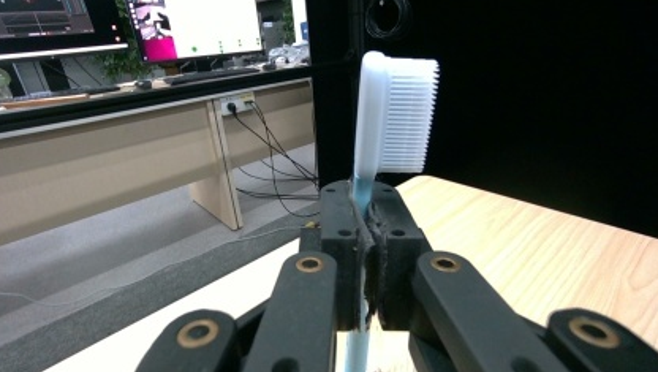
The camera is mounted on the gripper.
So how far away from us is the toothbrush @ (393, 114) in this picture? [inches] about 3 in
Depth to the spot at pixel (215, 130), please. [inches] about 50 in
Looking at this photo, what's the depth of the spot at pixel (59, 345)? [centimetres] about 96 cm
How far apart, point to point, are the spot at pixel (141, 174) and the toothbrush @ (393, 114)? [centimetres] about 124 cm
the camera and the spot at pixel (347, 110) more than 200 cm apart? nope
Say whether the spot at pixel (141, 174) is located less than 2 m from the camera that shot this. yep
